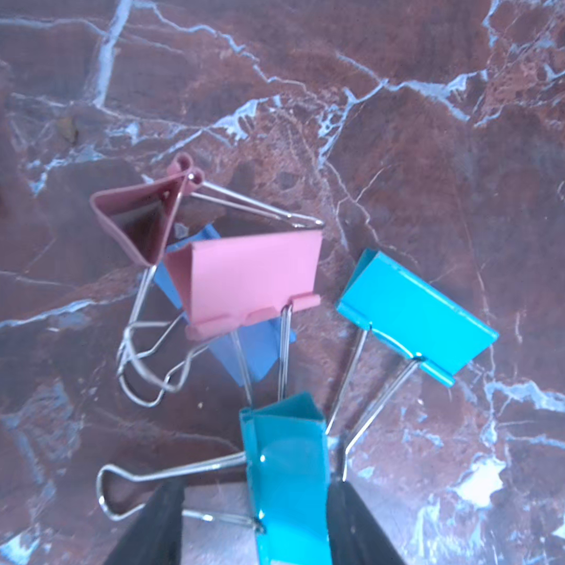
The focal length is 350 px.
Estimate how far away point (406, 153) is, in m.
0.144
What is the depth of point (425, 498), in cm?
13.6
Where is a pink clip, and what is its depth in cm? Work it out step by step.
Position in the image: (236, 278)
Endpoints: (240, 237), (265, 319)
Size in the image = sqrt((265 - 240)^2 + (319 - 237)^2) = 86 px
Physical size: about 2.7 cm
Distance = focal length * physical size / size in the image = 350 * 2.7 / 86 = 11.0 cm
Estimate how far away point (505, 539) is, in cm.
13.7
